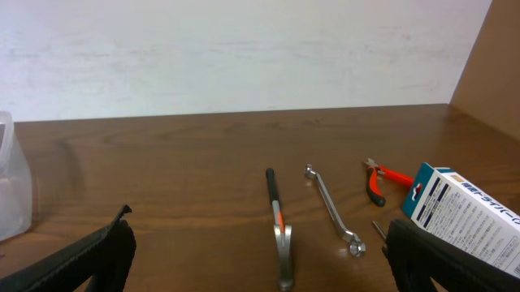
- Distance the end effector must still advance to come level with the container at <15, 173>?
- 20.5cm in the pointing direction.
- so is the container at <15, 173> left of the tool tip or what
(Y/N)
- Y
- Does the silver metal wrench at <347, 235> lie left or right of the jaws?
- Right, that's it.
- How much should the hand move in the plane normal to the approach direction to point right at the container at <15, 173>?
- The alignment correction needed for the container at <15, 173> in gripper coordinates is 30.2cm left and 9.6cm down.
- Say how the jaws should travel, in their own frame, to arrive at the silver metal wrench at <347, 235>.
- The gripper should go 10.1cm right, 14.8cm down and 15.9cm forward.
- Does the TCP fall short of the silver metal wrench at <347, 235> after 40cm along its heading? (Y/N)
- N
